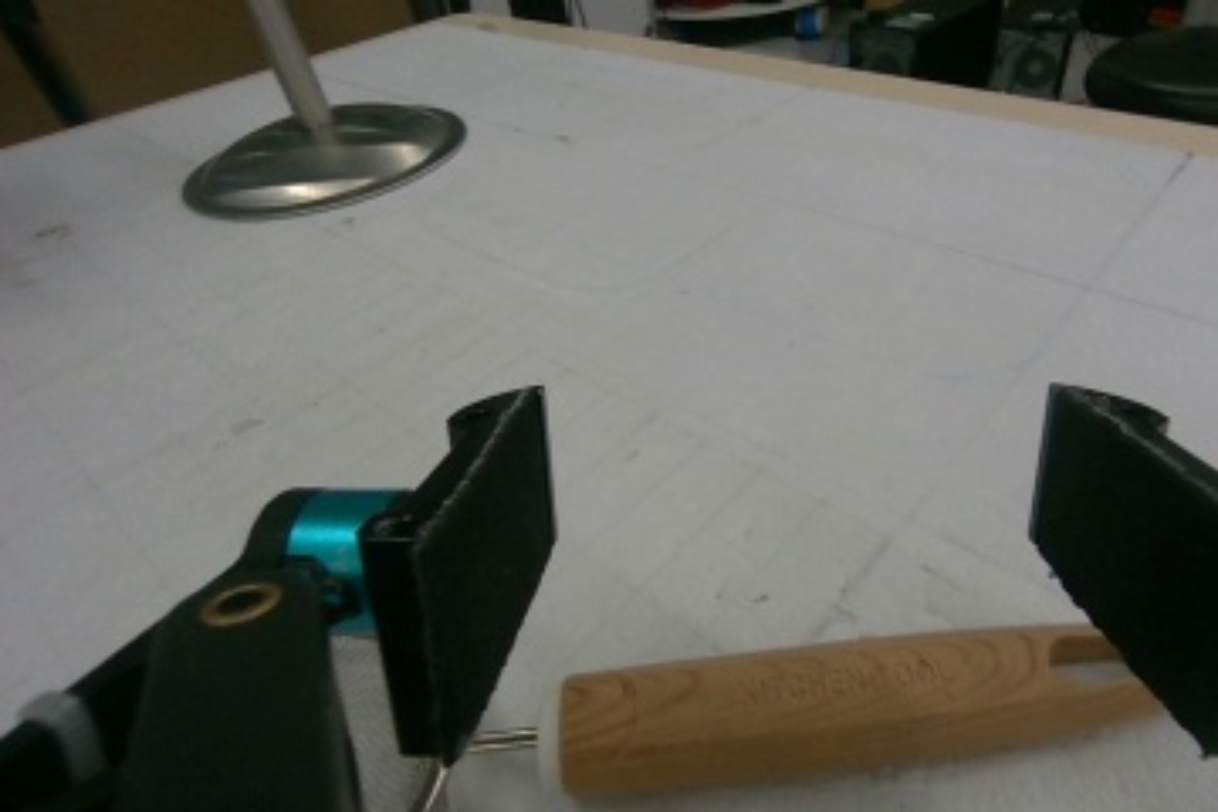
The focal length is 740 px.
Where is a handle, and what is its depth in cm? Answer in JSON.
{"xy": [844, 702], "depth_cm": 12.9}
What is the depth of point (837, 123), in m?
0.376
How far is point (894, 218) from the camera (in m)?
0.294
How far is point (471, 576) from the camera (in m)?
0.074
